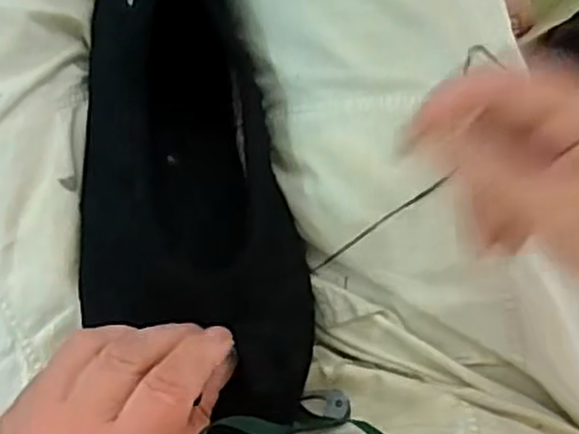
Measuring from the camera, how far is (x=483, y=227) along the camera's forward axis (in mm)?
280

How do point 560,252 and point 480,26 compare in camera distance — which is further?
point 480,26

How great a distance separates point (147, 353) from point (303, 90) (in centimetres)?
15.3

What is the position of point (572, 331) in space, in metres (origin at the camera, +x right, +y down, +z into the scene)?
(0.150, 0.060, 0.381)

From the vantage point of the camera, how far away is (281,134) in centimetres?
37.7

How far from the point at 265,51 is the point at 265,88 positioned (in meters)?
0.020

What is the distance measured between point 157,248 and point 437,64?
0.164 meters

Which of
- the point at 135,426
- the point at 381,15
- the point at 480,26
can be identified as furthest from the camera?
the point at 480,26

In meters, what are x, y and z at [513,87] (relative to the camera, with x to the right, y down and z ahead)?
(0.081, -0.047, 0.261)

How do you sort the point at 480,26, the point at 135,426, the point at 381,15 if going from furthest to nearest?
the point at 480,26 → the point at 381,15 → the point at 135,426

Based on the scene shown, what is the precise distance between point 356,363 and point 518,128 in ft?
0.545

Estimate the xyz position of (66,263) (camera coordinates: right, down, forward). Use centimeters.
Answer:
(-10.6, 2.2, 34.9)

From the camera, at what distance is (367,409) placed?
36.0 centimetres

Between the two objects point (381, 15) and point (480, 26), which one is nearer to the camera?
point (381, 15)

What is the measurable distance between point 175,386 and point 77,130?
14.7 cm

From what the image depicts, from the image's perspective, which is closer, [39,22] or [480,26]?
[39,22]

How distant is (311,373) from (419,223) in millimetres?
93

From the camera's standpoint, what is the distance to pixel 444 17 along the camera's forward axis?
36.7cm

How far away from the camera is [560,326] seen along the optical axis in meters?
0.374

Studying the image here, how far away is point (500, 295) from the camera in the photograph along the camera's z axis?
1.170ft

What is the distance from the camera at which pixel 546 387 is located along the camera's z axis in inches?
14.27

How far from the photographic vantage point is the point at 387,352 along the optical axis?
14.65 inches

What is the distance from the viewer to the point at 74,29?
0.372 m
